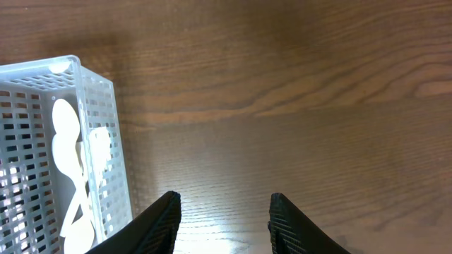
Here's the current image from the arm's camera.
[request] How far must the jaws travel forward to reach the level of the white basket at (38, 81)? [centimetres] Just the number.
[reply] 20.6
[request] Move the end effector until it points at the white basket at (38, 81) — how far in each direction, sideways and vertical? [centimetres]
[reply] 23.2 to the left, 0.5 up
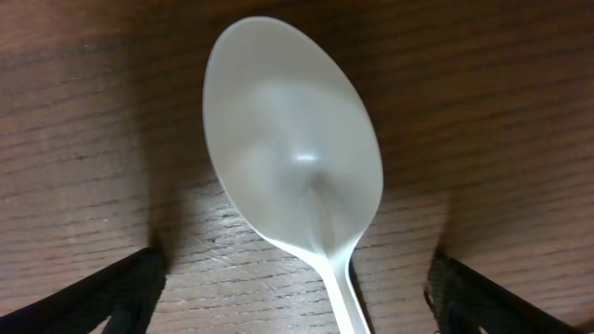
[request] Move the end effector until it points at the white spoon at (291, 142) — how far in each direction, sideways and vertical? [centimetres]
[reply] 0.0 to the left, 4.5 up
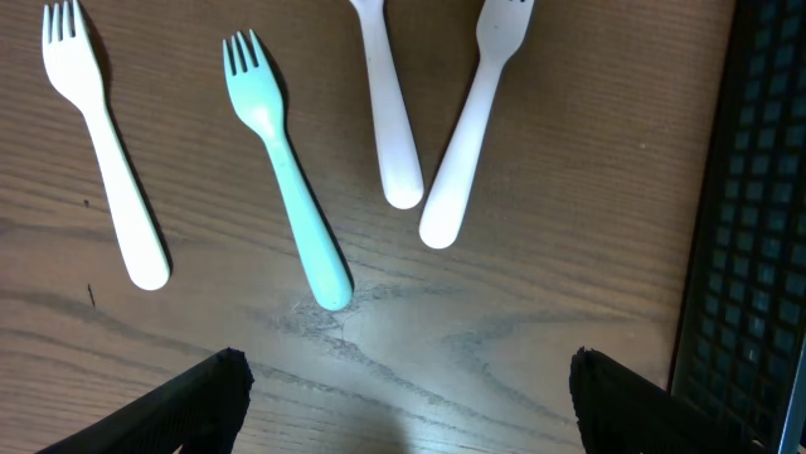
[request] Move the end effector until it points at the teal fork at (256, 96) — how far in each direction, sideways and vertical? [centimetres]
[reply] 7.8 to the left, 4.0 up
